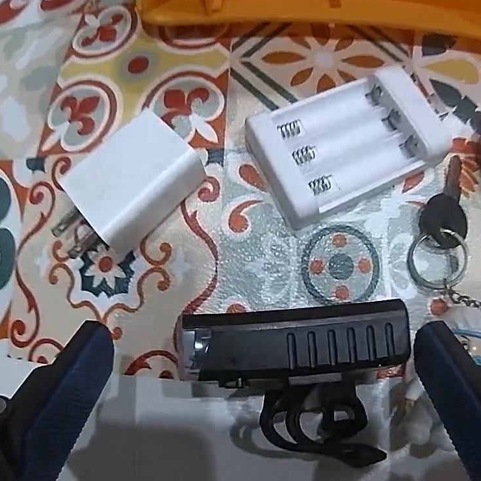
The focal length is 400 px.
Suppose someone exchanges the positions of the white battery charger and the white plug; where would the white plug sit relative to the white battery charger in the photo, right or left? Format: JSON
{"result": "right"}
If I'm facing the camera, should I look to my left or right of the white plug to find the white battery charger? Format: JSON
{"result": "left"}
